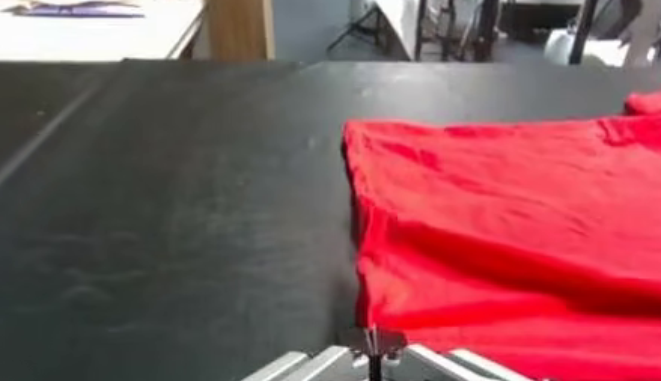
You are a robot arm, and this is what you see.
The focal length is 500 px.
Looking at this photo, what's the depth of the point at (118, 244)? Around 12.4 in
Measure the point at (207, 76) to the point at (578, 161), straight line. Around 16.0 in
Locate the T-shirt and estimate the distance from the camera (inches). (590, 226), 12.5 in
